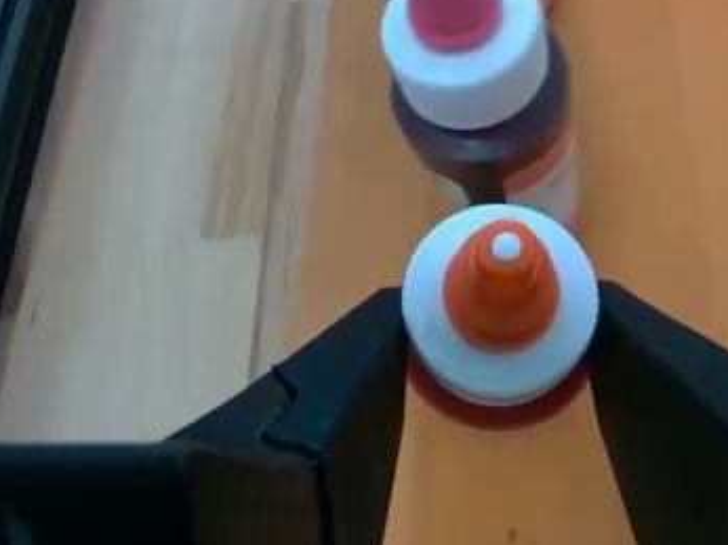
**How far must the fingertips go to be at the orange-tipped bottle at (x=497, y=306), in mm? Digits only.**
26

